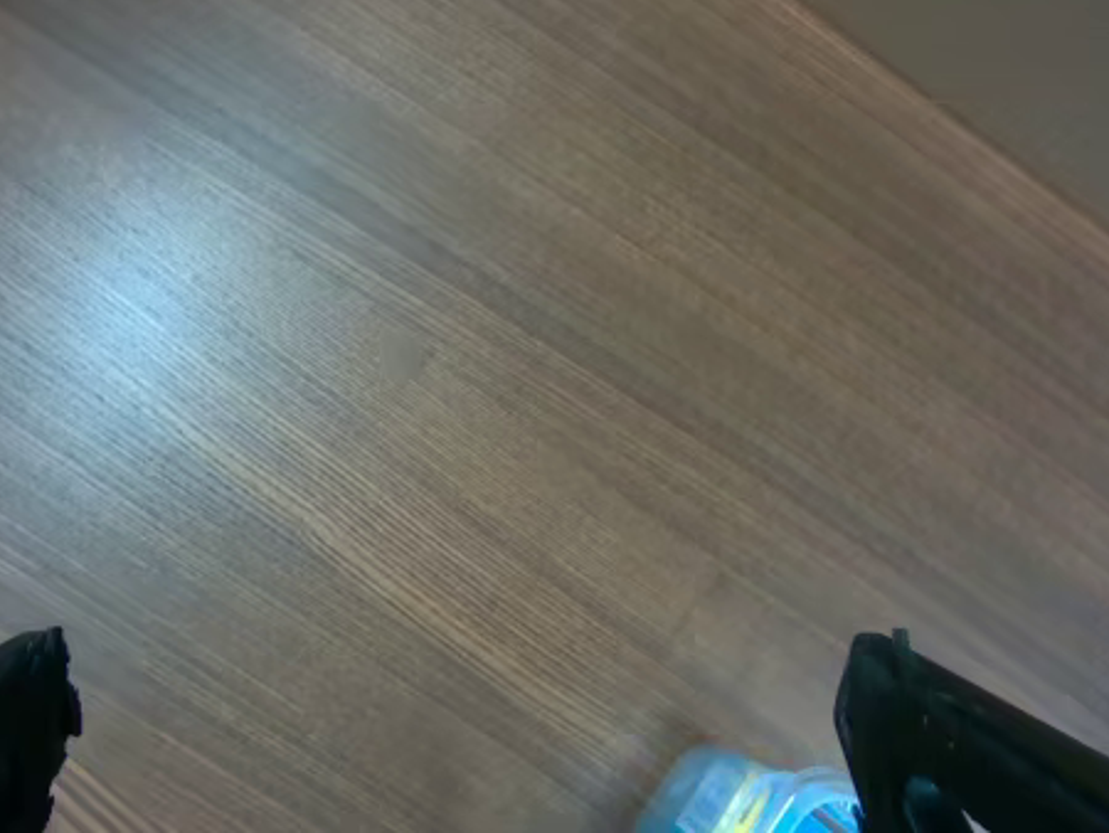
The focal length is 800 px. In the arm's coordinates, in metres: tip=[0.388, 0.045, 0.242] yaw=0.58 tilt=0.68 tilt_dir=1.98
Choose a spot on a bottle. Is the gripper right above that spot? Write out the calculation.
Bottle: pixel (723, 794)
Where the gripper would land: (372, 595)
Offset right in the image ~ 0.155 m
Offset up in the image ~ -0.085 m
Image right, in the arm's axes = (cos(yaw), sin(yaw)) = (cos(0.58), sin(0.58)) = (0.836, 0.548)
Image up, in the arm's axes = (-sin(yaw), cos(yaw)) = (-0.548, 0.836)
Move = offset right * image right + offset up * image up = 0.155 * (0.836, 0.548) + (-0.085) * (-0.548, 0.836) = (0.176, 0.014) m
Target = tip + move = (0.388, 0.045) + (0.176, 0.014) = (0.564, 0.059) m
Length of the move = sqrt(0.176**2 + 0.014**2) = 0.177 m
Lined up (within 0.02 m)? 0.177 >= 0.02, so no
